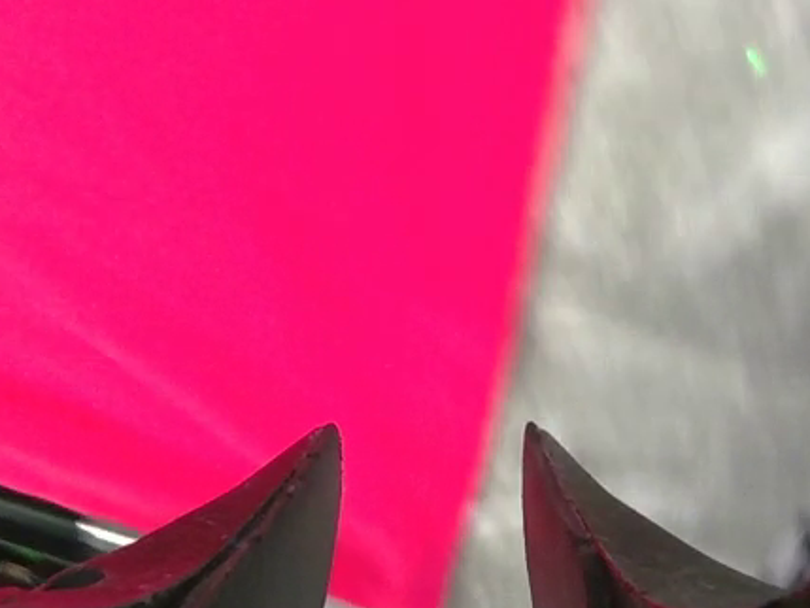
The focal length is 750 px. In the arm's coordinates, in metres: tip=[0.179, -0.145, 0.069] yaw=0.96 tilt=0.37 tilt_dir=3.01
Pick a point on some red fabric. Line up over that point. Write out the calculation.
Red fabric: pixel (185, 167)
Where the gripper would land: (477, 303)
Error right in the image: about -0.077 m
Error up in the image: about 0.034 m
Image right, in the arm's axes = (cos(yaw), sin(yaw)) = (cos(0.96), sin(0.96)) = (0.574, 0.819)
Image up, in the arm's axes = (-sin(yaw), cos(yaw)) = (-0.819, 0.574)
Move = error right * image right + error up * image up = -0.077 * (0.574, 0.819) + 0.034 * (-0.819, 0.574) = (-0.072, -0.044) m
New position = tip + move = (0.179, -0.145) + (-0.072, -0.044) = (0.107, -0.189) m
Length of the move = sqrt((-0.072)^2 + (-0.044)^2) = 0.084 m
Already lined up (within 0.02 m)? 0.084 >= 0.02, so no
